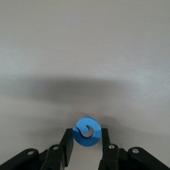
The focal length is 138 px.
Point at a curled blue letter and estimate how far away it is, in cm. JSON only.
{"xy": [87, 131], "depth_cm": 15.2}
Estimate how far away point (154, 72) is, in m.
0.174
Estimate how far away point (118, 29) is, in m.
0.177
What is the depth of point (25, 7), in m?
0.186
